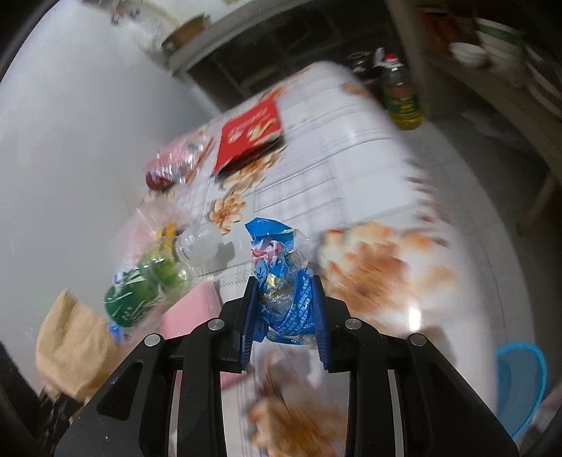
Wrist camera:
Query: What's the depth to the spot at column 372, row 293?
Result: 144 mm
Query: Is the spot at column 393, row 151 less than 300 mm from the camera?
Result: yes
Query: Please report the distance between the lens and the spot at column 334, row 241.
Result: 182 mm
Query: How do the spot at column 409, row 140 and the spot at column 251, row 124 compare, which is closer to the camera?
Result: the spot at column 251, row 124
Query: What's the depth of the spot at column 235, row 406 in this frame?
Result: 145 mm
Query: how far away is the spot at column 270, row 205 from the camera in this shot
Result: 247 mm
Query: How far are the spot at column 372, row 293 and the spot at column 270, row 205 from each other?
Result: 151 mm
